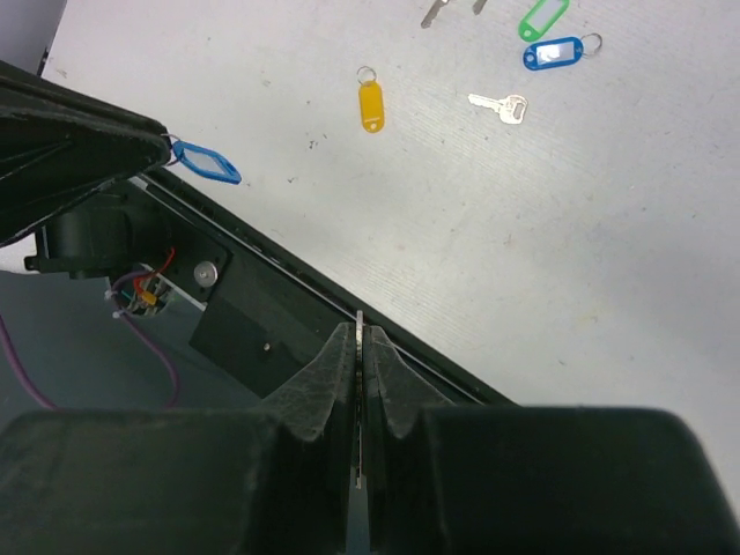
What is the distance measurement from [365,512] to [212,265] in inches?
12.35

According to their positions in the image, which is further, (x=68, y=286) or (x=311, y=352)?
(x=68, y=286)

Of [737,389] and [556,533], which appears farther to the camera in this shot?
[737,389]

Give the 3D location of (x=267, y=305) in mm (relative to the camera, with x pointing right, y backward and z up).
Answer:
(-108, -492, -32)

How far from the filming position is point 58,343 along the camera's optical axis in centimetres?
58.3

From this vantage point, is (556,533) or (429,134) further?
(429,134)

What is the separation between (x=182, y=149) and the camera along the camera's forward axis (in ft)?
0.680

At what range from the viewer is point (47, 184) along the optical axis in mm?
175

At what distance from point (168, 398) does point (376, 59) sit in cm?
44.5

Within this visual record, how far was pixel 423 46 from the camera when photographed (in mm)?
423

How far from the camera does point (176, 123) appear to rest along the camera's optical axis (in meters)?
0.507

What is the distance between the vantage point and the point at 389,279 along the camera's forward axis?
45.4cm

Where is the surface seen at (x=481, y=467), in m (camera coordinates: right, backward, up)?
(0.008, -0.032, -0.013)

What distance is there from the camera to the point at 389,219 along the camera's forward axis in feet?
1.471

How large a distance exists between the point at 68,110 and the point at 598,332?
0.410 meters

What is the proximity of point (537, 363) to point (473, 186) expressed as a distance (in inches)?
6.87

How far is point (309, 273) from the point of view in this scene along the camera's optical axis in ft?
1.575
